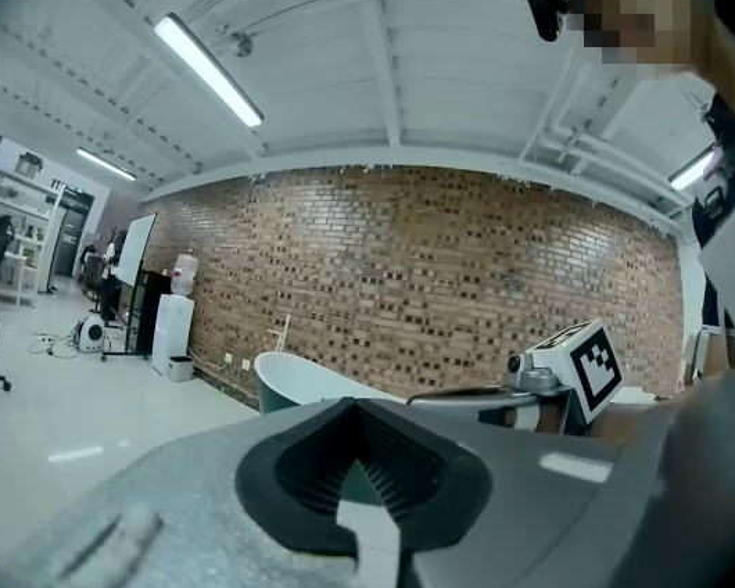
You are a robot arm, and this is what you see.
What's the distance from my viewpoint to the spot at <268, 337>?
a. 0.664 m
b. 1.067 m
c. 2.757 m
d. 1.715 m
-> d
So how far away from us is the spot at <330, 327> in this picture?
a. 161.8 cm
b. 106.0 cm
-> a
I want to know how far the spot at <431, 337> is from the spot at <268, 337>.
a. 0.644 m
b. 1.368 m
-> b
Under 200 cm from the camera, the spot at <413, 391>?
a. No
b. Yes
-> b
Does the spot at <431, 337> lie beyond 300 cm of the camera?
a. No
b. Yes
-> a
